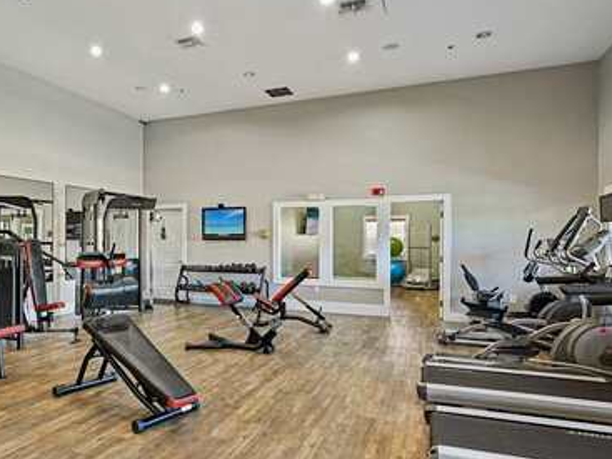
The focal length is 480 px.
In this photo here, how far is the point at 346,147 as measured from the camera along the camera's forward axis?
902 centimetres

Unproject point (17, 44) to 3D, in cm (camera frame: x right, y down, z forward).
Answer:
(-381, -245, 591)

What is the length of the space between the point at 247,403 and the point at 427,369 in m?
1.55

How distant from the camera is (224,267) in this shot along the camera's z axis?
9.36m

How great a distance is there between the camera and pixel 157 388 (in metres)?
3.28

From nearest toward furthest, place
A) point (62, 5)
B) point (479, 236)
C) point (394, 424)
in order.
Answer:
point (394, 424) < point (62, 5) < point (479, 236)

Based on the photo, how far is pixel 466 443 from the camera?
267cm

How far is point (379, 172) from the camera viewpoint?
8.83m

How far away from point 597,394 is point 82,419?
360 centimetres

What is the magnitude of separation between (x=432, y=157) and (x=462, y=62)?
158cm

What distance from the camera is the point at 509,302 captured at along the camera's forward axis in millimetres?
8205

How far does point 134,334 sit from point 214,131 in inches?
260

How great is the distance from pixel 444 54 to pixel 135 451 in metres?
6.57

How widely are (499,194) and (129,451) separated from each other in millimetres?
7171

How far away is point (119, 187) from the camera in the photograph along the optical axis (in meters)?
9.15

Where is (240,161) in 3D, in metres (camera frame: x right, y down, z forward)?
(-1.34, -1.35, 9.54)

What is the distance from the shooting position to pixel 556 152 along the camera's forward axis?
8.13m

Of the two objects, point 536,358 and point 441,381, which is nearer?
point 441,381

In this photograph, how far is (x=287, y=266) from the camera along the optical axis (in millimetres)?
9361

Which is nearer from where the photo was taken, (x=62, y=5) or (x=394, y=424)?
(x=394, y=424)

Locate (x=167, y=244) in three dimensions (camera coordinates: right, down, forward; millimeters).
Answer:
(-2981, 321, 9920)

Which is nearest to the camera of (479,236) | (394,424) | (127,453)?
(127,453)

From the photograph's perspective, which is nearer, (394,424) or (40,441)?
(40,441)
